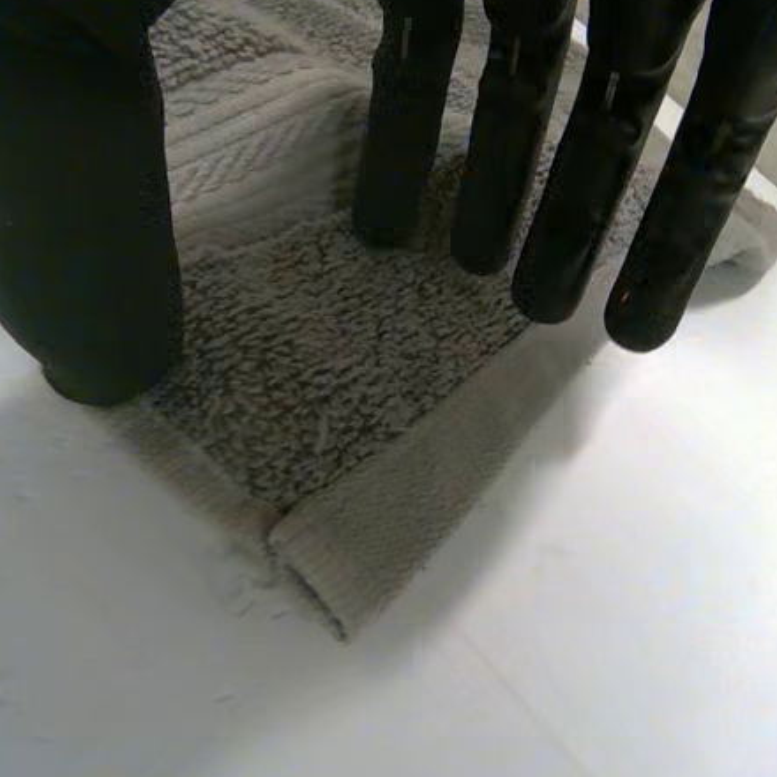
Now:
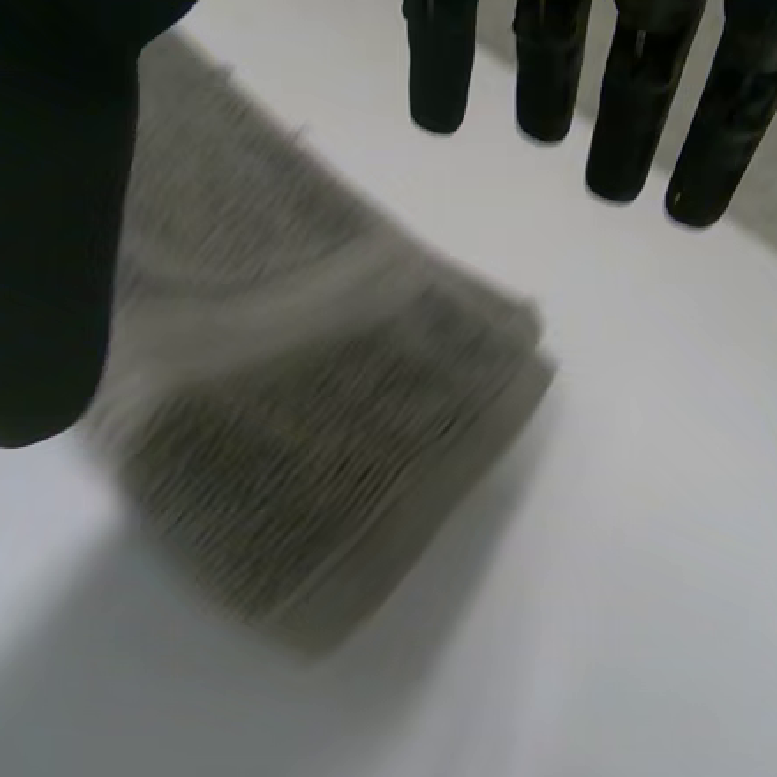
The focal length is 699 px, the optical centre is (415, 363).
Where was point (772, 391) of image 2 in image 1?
out of view
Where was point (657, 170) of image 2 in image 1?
out of view
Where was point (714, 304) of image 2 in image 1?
out of view
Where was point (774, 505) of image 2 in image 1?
out of view
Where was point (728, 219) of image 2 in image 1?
out of view
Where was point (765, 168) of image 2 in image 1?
out of view
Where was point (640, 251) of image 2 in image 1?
out of view
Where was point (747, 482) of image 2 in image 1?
out of view
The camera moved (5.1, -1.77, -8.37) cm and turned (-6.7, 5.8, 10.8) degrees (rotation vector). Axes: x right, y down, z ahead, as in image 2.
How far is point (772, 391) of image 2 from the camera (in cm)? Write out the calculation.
Same point in image 1: out of view, so can't triangulate
Estimated depth ≈ 49.2 cm
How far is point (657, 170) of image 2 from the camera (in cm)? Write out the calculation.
Same point in image 1: out of view, so can't triangulate
Estimated depth ≈ 62.1 cm
